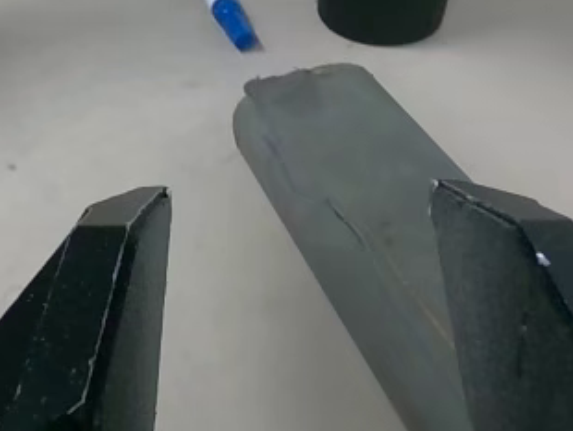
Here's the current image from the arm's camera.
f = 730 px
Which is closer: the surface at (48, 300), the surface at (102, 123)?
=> The surface at (48, 300), by the look of it.
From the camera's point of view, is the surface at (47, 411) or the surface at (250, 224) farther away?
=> The surface at (250, 224) is the farther one.
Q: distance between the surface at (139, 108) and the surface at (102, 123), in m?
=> 0.017 m or so.
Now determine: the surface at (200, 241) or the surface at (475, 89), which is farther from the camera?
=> The more distant is the surface at (475, 89).
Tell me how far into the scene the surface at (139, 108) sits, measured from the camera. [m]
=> Estimated at 0.287 m.
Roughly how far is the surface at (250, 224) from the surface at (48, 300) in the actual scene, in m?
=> Approximately 0.174 m.
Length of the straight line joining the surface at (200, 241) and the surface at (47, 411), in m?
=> That's roughly 0.176 m.
